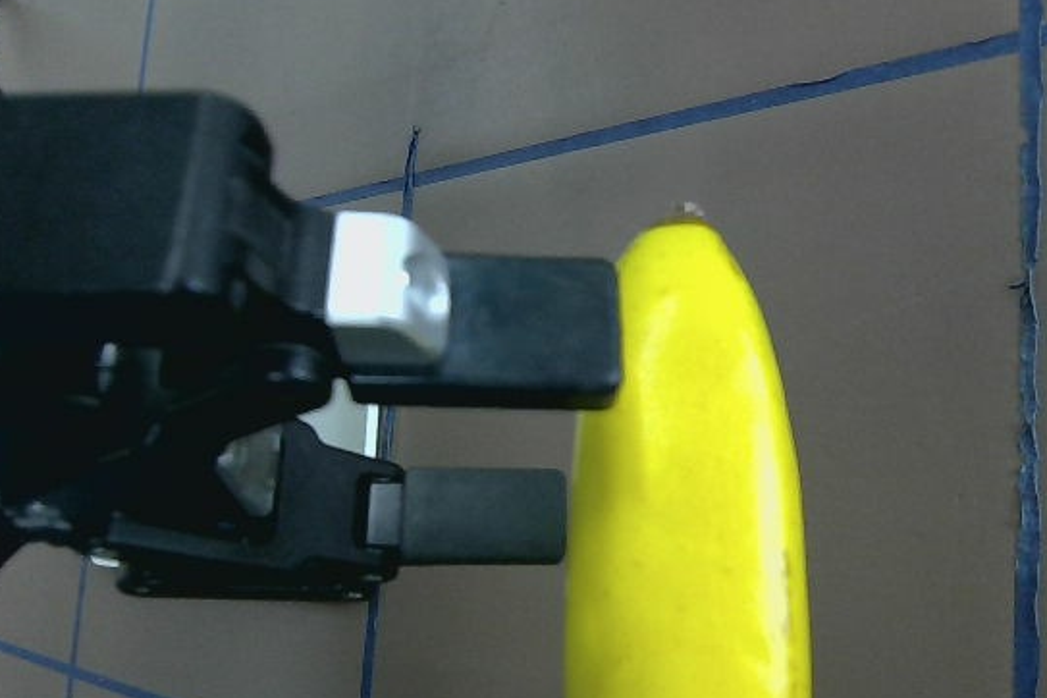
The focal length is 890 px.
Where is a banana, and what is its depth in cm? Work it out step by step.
Pixel: (687, 623)
Opposite edges: (569, 539), (803, 539)
Size in pixels = 803 - 569 = 234 px
True size ~ 3.7 cm
Depth = focal length * true size / size in pixels = 890 * 3.7 / 234 = 14.1 cm
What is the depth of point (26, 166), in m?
0.113
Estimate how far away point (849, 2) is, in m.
0.447
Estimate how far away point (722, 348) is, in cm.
14.2
